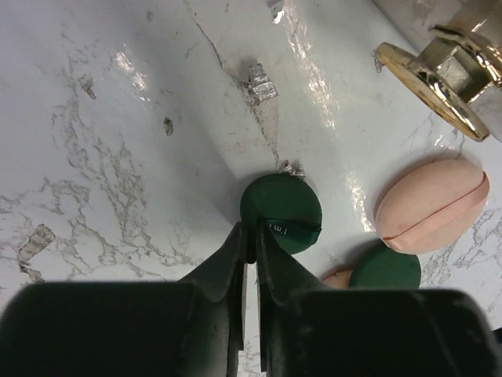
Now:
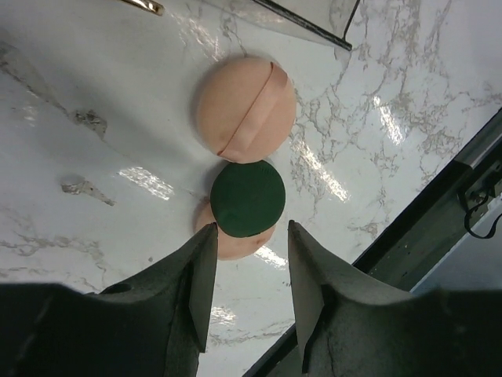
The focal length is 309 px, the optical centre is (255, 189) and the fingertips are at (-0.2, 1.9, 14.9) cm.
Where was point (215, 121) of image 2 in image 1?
[402, 209]
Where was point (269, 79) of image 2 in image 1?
[475, 190]
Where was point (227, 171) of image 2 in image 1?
[378, 253]
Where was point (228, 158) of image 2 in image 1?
[388, 243]
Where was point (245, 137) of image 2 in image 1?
[418, 232]
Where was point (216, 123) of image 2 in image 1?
[402, 212]
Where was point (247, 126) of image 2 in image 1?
[426, 224]
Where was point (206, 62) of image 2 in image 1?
[421, 151]
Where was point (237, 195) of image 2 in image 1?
[378, 280]
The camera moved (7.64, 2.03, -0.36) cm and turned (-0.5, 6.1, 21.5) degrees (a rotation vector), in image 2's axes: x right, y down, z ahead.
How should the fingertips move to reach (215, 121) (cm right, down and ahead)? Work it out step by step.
In image 1: (402, 209)
Lens distortion: small
Without the rotation = (402, 209) rotated by (0.5, -6.1, -21.5) degrees = (361, 159)
Parallax in x = 361 - 215 = 146 px
Pixels from centre = 361 - 255 = 106 px
Depth = (focal length × move right - pixels from centre × move ahead) / parallax = (309 × 7.64 - 106 × (-0.36)) / 146 = (2360.76 - (-38.16)) / 146 = 2398.92 / 146 = 16.4 cm
Right of the camera = (x - centre x) × depth / focal length = (215 - 255) × 16.4 / 309 = -2.1 cm
Down from the camera = (y - centre y) × depth / focal length = (121 - 189) × 16.4 / 309 = -3.6 cm
From the fingertips = (right, down, depth) - fingertips = (-2.1, -3.6, 16.4) - (-0.2, 1.9, 14.9) = (-1.9, -5.5, 1.5) cm
Between the fingers? no
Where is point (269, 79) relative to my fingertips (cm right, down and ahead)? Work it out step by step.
In image 1: (475, 190)
Lens distortion: small
Without the rotation = (475, 190) rotated by (0.5, -6.1, -21.5) degrees = (415, 118)
Parallax in x = 415 - 269 = 146 px
Pixels from centre = 415 - 255 = 160 px
Depth = (focal length × move right - pixels from centre × move ahead) / parallax = (309 × 7.64 - 160 × (-0.36)) / 146 = (2360.76 - (-57.6)) / 146 = 2418.36 / 146 = 16.6 cm
Right of the camera = (x - centre x) × depth / focal length = (269 - 255) × 16.6 / 309 = 0.8 cm
Down from the camera = (y - centre y) × depth / focal length = (79 - 189) × 16.6 / 309 = -5.9 cm
From the fingertips = (right, down, depth) - fingertips = (0.8, -5.9, 16.6) - (-0.2, 1.9, 14.9) = (1.0, -7.8, 1.7) cm
Between the fingers? no
